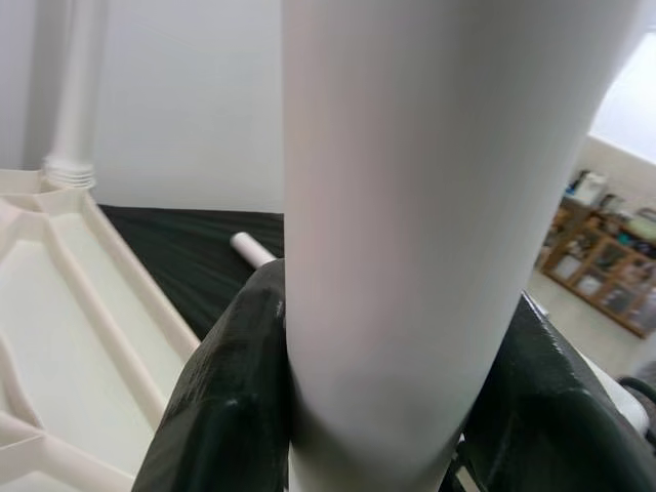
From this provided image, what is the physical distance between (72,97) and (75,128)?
0.04 meters

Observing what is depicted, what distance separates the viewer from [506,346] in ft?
0.20

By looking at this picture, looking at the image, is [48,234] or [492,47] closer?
[492,47]

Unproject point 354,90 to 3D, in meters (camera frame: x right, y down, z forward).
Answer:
(0.002, -0.018, 0.048)

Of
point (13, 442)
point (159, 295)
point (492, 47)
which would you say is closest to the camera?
point (492, 47)

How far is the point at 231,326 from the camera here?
0.206 feet

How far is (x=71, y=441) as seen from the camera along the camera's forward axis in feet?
0.90

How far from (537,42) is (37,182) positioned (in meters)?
0.66

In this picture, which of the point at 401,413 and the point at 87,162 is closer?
the point at 401,413

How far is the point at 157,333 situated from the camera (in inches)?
15.18

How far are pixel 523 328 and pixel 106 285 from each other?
0.46 meters

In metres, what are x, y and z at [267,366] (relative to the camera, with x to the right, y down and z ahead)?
(-0.010, 0.017, 0.058)

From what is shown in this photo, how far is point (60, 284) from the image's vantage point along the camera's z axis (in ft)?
1.33

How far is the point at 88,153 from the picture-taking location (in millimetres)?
558

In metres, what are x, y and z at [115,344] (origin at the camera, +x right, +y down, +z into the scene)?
(-0.192, 0.086, 0.356)

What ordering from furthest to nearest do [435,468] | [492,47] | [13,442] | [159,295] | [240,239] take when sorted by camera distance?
[240,239] → [159,295] → [13,442] → [435,468] → [492,47]

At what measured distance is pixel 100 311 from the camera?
14.89 inches

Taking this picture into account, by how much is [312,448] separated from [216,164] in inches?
28.22

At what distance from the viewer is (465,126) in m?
0.05

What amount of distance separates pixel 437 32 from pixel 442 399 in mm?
46

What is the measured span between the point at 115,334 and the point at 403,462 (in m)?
0.37

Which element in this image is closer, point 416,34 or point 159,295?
point 416,34

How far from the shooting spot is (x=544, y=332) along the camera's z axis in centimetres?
6.3
